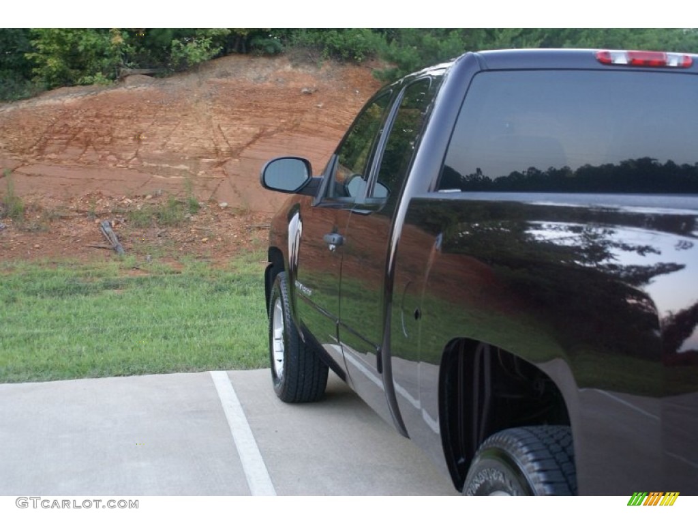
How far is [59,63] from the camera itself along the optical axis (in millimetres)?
17375

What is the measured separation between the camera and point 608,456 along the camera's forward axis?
7.20ft

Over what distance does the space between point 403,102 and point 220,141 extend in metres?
13.0

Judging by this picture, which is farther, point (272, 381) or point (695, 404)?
point (272, 381)

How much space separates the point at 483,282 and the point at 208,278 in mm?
9454

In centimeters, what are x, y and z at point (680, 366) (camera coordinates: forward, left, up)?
(197, -75, -24)

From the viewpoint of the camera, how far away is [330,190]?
5066mm

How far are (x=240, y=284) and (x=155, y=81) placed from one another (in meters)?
8.19

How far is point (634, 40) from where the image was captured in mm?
13734

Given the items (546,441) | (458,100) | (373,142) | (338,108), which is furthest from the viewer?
(338,108)

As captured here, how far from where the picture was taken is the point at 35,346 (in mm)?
7812

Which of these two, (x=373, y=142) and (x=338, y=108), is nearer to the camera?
(x=373, y=142)

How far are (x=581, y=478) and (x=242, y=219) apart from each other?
1340 centimetres

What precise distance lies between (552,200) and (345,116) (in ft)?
50.0

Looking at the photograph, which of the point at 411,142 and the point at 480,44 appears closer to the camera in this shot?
the point at 411,142

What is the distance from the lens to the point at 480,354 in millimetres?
3051

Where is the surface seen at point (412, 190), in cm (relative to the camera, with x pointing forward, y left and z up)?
(358, -26, 29)

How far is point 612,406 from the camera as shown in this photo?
2.15 m

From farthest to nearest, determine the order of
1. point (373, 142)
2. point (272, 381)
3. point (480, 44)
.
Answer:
point (480, 44) > point (272, 381) > point (373, 142)

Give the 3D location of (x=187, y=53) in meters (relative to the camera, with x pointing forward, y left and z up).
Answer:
(17.94, 3.31, 4.27)

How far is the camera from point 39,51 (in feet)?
59.1

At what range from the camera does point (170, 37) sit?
59.3 ft

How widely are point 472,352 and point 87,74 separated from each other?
53.5 ft
